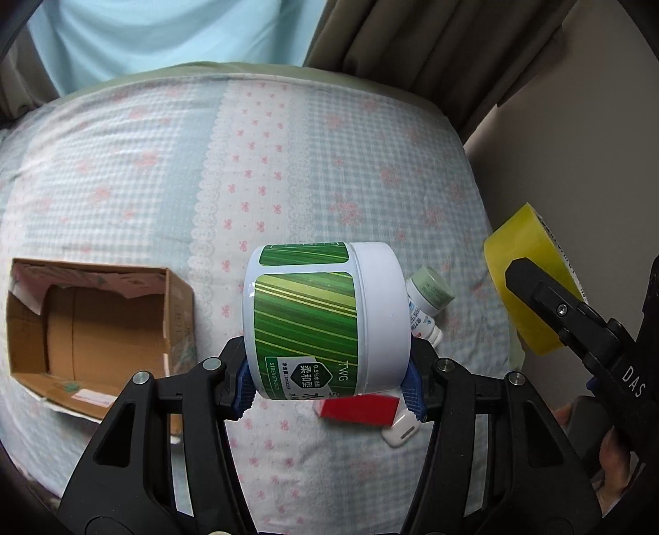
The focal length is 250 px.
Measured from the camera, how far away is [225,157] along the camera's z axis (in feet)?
1.230

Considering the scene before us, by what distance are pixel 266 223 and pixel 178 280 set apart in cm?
15.5

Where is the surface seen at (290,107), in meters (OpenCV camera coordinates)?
(-0.079, -0.292, 0.448)

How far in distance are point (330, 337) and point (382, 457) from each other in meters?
0.342

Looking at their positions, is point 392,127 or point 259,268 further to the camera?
point 392,127

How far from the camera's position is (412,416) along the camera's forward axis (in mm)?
294

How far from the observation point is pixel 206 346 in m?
0.283

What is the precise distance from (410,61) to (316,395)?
77.9cm

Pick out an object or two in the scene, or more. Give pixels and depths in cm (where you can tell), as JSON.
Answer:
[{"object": "white earbud case", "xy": [402, 432], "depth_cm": 28.0}, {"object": "open cardboard box", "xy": [99, 325]}, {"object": "small white bottle", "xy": [426, 305], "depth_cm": 32.2}, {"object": "red box", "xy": [358, 410], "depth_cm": 26.6}, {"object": "green striped label", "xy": [321, 317], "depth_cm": 7.6}, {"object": "wall", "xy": [577, 165]}]

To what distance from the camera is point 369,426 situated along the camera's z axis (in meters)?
0.289

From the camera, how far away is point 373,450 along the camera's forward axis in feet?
0.900

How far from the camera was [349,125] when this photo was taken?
1.535 feet

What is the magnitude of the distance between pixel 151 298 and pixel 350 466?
0.357m

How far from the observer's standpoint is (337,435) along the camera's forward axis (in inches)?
10.87

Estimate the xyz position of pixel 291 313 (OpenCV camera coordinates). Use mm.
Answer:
(-12, 19, 76)

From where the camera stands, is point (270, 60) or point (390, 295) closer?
point (390, 295)

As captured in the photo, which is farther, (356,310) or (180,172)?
(180,172)

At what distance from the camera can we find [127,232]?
291 mm
